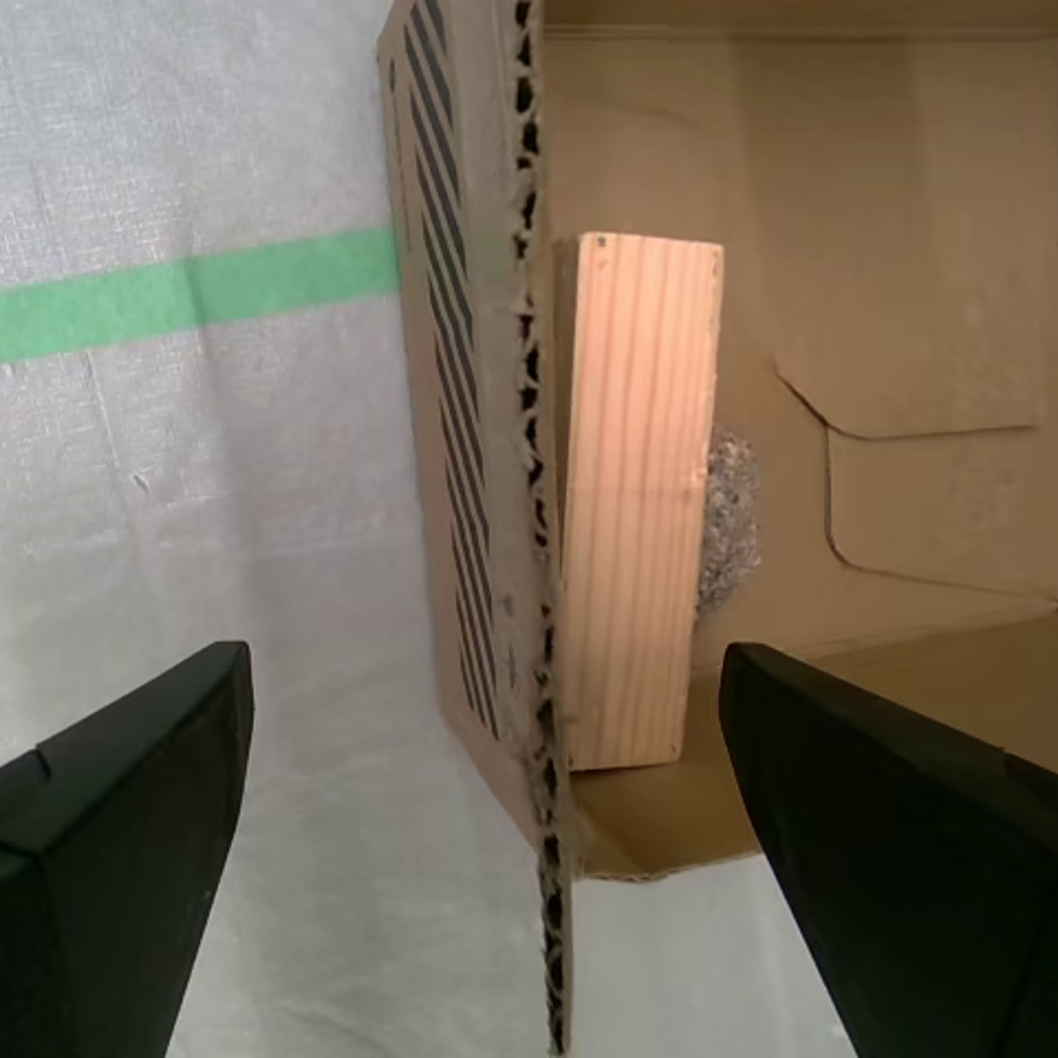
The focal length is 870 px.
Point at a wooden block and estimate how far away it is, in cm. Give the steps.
Pixel: (642, 329)
Opposite edges: (614, 765), (643, 239)
Span in pixels = √((643 - 614)² + (765 - 239)²) = 527 px
Actual span ≈ 12.2 cm
Depth = focal length × actual span / span in pixels = 870 × 12.2 / 527 = 20.1 cm
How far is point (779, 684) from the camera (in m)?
0.091
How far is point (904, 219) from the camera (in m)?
0.275
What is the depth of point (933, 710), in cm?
24.1
